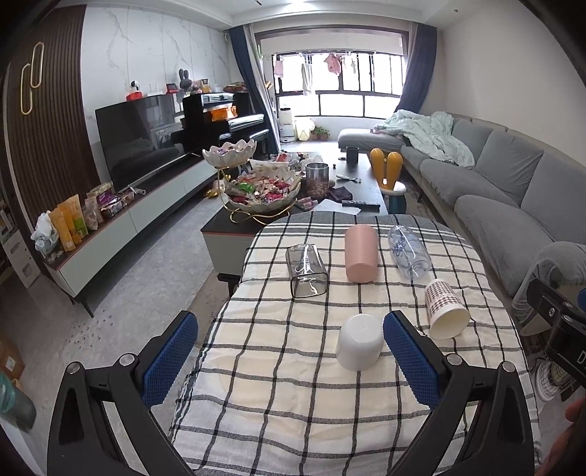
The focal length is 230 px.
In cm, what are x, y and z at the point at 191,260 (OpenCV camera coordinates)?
(-63.4, 7.3, 134.7)

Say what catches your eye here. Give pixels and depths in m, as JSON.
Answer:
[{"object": "desk", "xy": [293, 403], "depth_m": 0.248}, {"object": "checked cloth", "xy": [256, 352], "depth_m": 0.318}, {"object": "white cup", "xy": [358, 342], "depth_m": 0.252}]

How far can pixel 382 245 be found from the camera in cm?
50.5

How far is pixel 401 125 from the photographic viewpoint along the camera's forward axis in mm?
2149

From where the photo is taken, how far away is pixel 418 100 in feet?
7.730

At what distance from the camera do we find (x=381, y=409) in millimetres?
224

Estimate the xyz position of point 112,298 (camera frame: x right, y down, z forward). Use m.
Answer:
(-1.126, 0.315, 1.066)

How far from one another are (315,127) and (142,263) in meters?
4.270

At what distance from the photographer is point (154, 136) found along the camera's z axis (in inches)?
63.25

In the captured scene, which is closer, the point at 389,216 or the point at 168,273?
the point at 389,216

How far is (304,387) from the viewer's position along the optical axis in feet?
0.871

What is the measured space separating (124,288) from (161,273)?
0.969ft

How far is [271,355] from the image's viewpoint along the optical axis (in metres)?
0.312

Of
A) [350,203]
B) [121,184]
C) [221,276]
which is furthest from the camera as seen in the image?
[121,184]

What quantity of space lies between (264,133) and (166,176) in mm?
1761

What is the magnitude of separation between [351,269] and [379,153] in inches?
46.36

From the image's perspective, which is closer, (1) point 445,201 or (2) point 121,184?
(1) point 445,201

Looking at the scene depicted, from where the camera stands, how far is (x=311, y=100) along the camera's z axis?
12.819 ft
